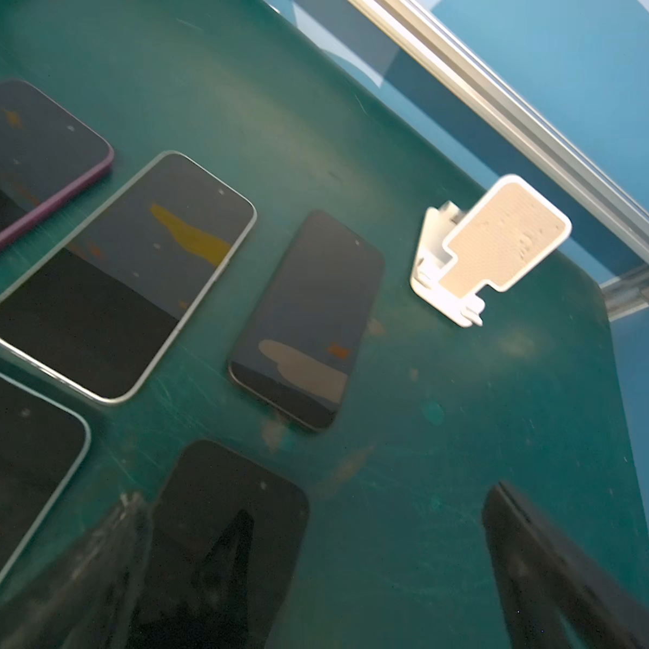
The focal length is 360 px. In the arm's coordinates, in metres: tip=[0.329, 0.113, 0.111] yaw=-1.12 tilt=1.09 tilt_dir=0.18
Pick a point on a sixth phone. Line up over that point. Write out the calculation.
Sixth phone: at (227, 540)
Spot straight below the gripper: (215, 521)
Error right in the image ≈ 0.006 m
Error up in the image ≈ -0.006 m
Image right, in the arm's axes = (cos(yaw), sin(yaw)) = (cos(-1.12), sin(-1.12)) = (0.436, -0.900)
Image up, in the arm's axes = (-sin(yaw), cos(yaw)) = (0.900, 0.436)
Move = error right × image right + error up × image up = 0.006 × (0.436, -0.900) + (-0.006) × (0.900, 0.436) = (-0.003, -0.008) m
Target = tip + move = (0.329, 0.113) + (-0.003, -0.008) = (0.326, 0.105) m
Distance to move = √((-0.003)² + (-0.008)²) = 0.009 m
Already lined up (within 0.02 m)? 0.009 < 0.02, so yes
